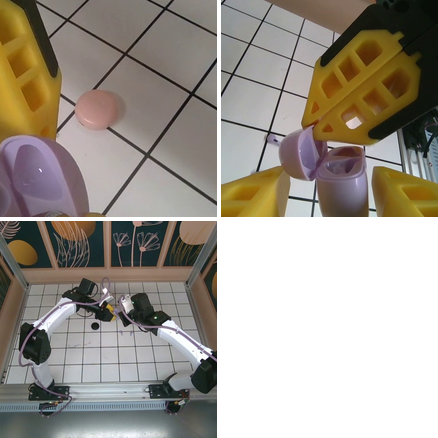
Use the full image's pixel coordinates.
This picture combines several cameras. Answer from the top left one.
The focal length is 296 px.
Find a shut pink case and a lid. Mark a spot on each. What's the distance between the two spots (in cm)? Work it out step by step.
Shut pink case: at (98, 109), depth ~ 33.8 cm
Lid: at (36, 172), depth ~ 8.6 cm
Difference across the image ~ 4.9 cm
Depth difference = 33.8 - 8.6 = 25.2 cm
Straight-line distance = sqrt(difference across the image**2 + depth difference**2) = sqrt(4.9**2 + 25.2**2) = 25.7 cm
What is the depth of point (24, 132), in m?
0.100
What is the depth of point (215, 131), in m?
0.340
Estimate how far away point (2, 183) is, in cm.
8.7
